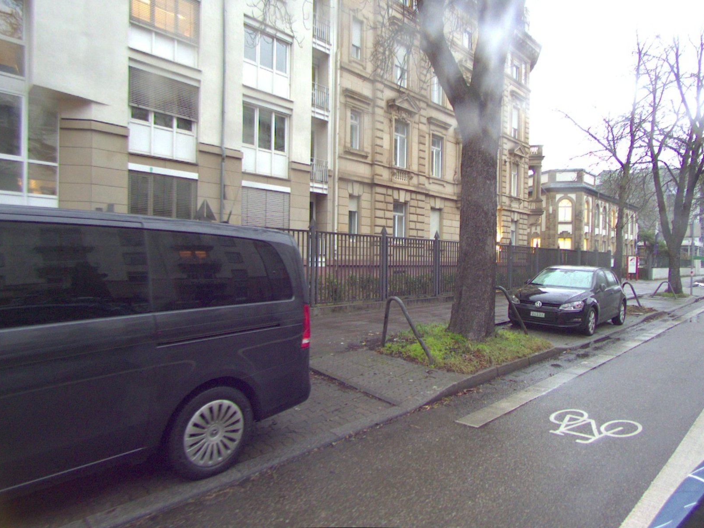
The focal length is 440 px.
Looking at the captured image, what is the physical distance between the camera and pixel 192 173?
1418 cm

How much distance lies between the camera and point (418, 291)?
13516mm

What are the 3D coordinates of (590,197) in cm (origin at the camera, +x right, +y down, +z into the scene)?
(2249, -603, 4102)

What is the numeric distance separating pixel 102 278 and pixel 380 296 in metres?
9.56

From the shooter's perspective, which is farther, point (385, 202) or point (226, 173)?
point (385, 202)

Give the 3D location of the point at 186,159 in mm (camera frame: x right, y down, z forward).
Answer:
(-5405, -3289, 14230)

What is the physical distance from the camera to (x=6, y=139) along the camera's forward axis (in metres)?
16.8

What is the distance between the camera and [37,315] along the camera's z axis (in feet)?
7.93

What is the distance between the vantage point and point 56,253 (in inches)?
99.3

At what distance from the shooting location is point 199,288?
10.2ft

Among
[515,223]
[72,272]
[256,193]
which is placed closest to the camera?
[72,272]

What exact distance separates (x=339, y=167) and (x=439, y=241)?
6.70m

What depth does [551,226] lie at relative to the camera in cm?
4052

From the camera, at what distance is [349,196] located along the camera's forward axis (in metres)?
19.4

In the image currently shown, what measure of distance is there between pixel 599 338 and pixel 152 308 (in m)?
9.01

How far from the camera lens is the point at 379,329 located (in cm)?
848

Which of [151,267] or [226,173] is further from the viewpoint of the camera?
[226,173]

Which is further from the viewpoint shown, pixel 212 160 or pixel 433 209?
pixel 433 209

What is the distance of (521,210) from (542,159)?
421 cm

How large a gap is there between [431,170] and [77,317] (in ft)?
72.9

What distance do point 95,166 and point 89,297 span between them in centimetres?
1151

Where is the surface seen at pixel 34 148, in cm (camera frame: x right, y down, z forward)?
(-1035, -360, 1420)

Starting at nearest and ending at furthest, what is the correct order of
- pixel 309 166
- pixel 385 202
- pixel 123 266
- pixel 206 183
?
pixel 123 266, pixel 206 183, pixel 309 166, pixel 385 202
